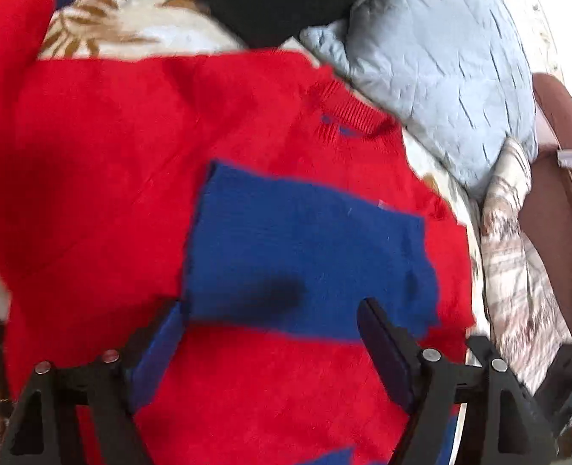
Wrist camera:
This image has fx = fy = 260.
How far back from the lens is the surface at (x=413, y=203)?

26.5 centimetres

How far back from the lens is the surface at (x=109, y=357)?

6.2 centimetres

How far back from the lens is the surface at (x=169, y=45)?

15.8 centimetres

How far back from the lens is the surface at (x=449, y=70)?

26.2 centimetres

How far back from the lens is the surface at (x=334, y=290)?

15.9 centimetres

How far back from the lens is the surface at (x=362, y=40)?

24.5 centimetres

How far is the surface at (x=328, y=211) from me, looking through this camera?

17.4 centimetres

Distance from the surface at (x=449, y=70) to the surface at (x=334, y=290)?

34.4 centimetres

